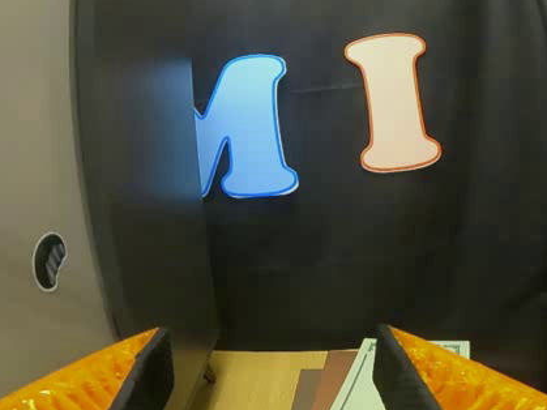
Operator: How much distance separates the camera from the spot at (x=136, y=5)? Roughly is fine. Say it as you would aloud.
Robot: Thirty-seven centimetres
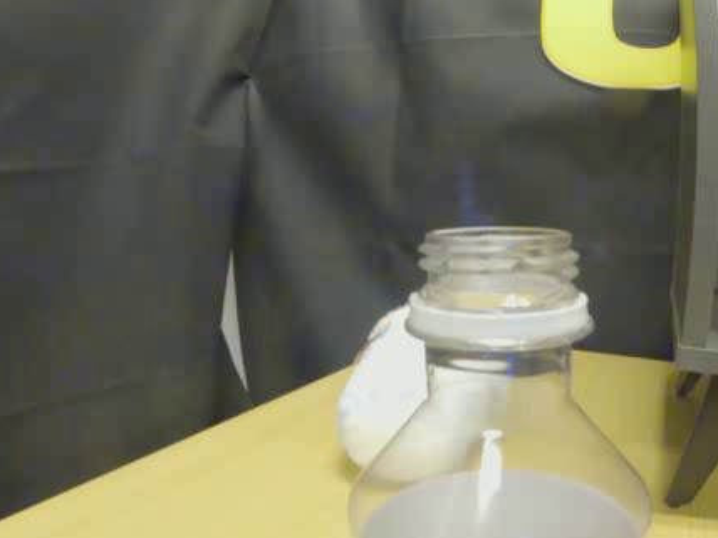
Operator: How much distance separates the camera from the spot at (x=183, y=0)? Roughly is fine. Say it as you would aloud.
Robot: Eighty centimetres
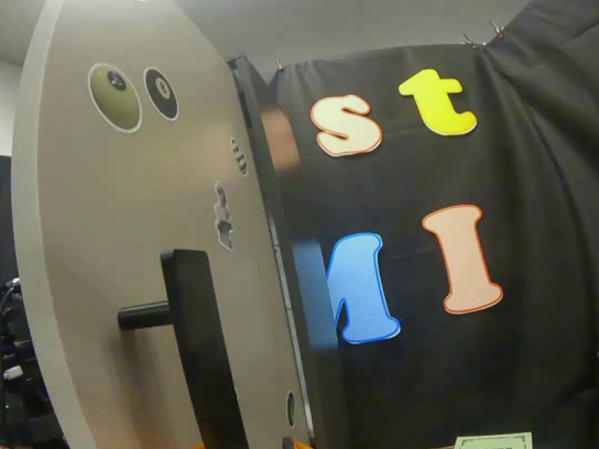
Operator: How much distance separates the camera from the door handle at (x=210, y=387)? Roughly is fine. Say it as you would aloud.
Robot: Eleven centimetres
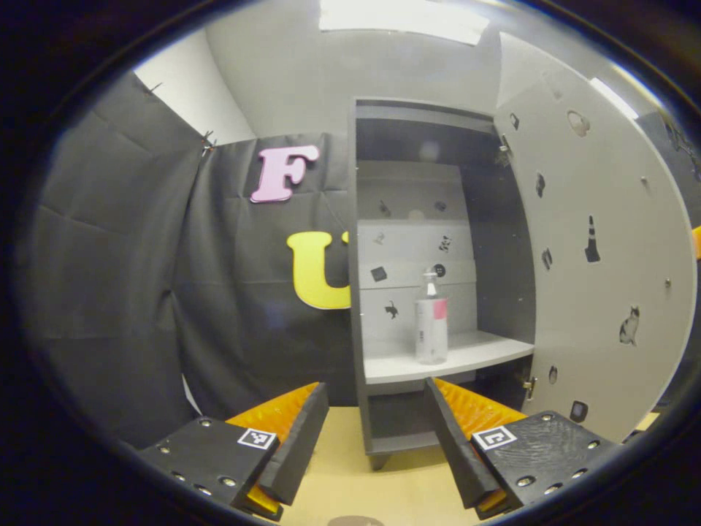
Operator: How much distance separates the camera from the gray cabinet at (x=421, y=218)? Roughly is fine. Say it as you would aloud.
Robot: Sixty-six centimetres
